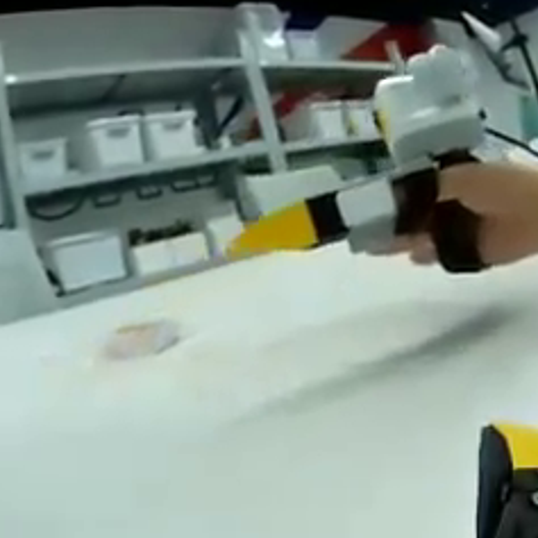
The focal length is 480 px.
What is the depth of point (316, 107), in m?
3.61
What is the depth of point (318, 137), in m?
3.57
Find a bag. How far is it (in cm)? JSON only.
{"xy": [141, 341], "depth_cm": 48.5}
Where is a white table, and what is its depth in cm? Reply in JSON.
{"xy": [228, 452], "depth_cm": 21.4}
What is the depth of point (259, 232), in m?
0.27
